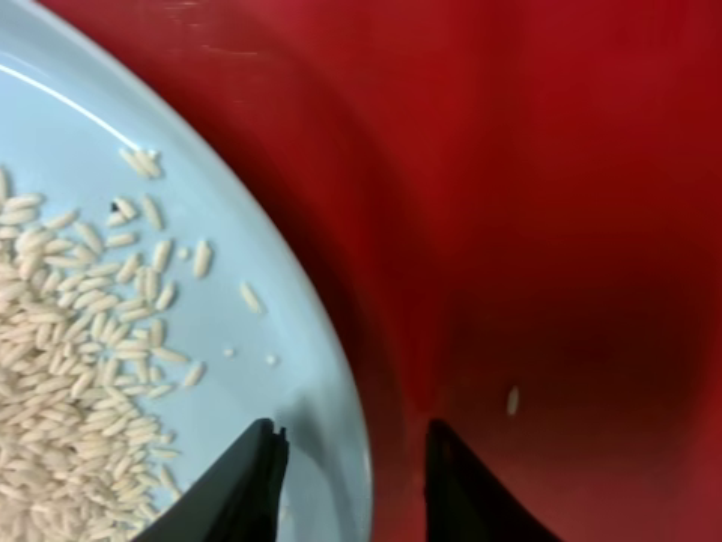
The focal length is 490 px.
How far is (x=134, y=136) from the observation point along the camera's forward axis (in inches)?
3.26

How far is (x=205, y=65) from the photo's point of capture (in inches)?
3.19

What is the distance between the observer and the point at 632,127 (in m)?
0.086

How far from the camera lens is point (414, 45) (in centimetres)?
8.0

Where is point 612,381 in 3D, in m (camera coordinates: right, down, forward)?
(0.053, 0.023, 0.104)

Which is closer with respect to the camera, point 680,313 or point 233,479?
point 233,479

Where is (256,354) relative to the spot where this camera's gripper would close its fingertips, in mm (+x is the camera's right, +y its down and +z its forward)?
(-18, -18, 0)

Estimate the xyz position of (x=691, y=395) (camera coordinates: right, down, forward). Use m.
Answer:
(0.071, 0.027, 0.105)

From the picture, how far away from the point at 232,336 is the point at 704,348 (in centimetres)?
9.7

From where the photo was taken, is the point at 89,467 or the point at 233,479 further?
the point at 89,467

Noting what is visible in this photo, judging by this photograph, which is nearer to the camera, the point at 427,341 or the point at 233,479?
the point at 233,479

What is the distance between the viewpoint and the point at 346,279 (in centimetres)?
9.4

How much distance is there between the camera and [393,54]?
8.1cm

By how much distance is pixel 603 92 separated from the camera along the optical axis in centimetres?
8.4

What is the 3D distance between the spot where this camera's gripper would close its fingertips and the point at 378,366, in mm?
17

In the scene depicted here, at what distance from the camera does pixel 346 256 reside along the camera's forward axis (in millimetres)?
93

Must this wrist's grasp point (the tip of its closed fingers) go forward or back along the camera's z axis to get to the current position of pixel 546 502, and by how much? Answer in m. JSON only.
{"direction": "forward", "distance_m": 0.020}

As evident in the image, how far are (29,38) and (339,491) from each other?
9.9 centimetres

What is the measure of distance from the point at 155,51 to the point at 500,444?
0.340 feet

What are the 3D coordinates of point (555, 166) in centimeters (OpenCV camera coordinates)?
(3.5, -1.9, 8.8)

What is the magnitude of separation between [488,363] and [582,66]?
0.190 ft

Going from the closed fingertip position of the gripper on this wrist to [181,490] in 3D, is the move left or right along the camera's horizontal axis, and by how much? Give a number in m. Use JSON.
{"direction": "left", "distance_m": 0.037}

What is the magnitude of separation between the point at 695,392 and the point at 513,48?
0.268ft

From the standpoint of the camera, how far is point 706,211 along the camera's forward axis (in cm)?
9.1

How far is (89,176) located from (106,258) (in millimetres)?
15
